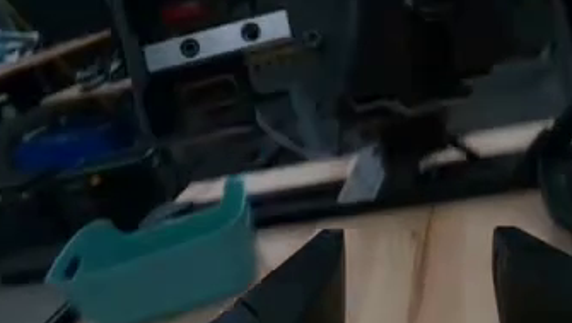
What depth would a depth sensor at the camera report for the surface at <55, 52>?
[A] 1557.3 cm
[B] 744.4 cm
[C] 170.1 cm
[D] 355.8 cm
[D]

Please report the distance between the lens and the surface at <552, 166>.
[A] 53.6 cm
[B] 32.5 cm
[A]

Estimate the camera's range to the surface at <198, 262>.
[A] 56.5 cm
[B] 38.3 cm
[A]

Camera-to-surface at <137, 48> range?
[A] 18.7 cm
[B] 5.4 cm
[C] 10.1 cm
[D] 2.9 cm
[A]

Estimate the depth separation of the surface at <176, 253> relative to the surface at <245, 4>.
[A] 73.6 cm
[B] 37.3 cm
[B]

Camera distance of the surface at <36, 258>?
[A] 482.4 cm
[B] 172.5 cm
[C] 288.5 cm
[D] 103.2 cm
[C]

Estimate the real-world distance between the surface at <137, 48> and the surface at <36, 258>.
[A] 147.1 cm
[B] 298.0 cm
[B]

